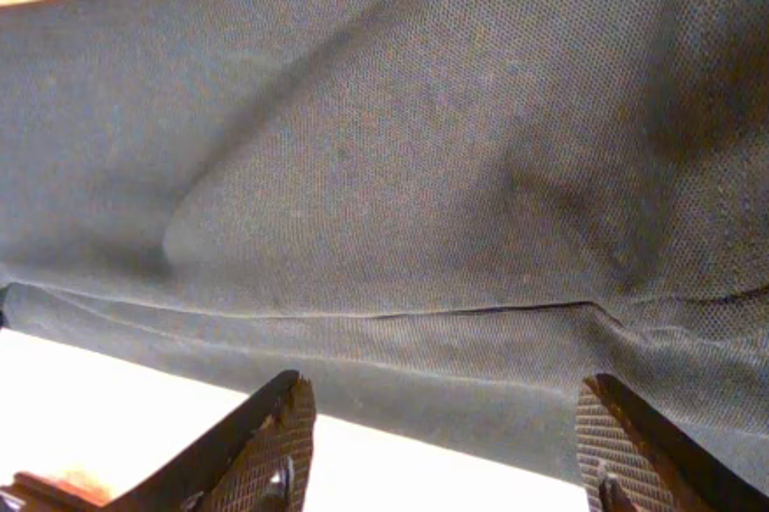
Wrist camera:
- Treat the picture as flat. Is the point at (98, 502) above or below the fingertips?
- Below.
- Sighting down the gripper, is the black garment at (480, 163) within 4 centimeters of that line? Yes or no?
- Yes.
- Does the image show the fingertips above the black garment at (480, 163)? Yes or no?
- No.
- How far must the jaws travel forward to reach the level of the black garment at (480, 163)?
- 0.07 meters.
